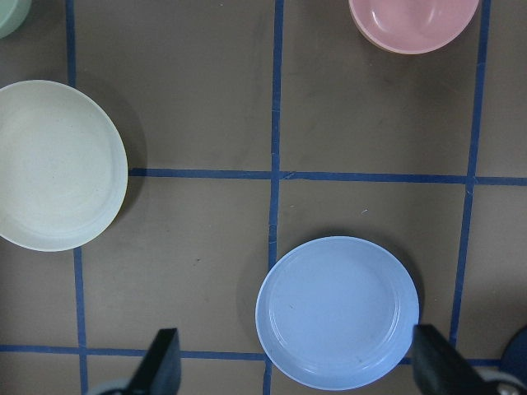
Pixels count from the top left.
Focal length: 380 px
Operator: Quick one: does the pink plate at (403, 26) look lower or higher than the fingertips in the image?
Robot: higher
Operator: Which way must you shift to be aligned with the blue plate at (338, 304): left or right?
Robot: right
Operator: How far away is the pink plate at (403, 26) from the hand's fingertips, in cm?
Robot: 39.9 cm
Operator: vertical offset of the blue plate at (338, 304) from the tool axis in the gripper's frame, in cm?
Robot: down 11.5 cm
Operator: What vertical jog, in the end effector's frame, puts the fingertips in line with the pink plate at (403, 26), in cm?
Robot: up 22.0 cm
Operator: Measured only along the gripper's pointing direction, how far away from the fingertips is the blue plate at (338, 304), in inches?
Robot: 12.5 in
